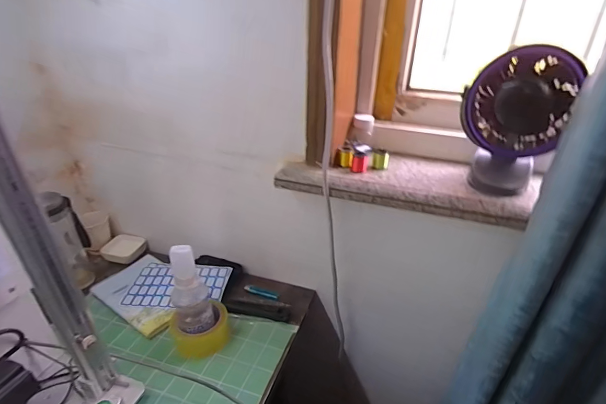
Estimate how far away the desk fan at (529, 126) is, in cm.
54.8
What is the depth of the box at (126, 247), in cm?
91.8
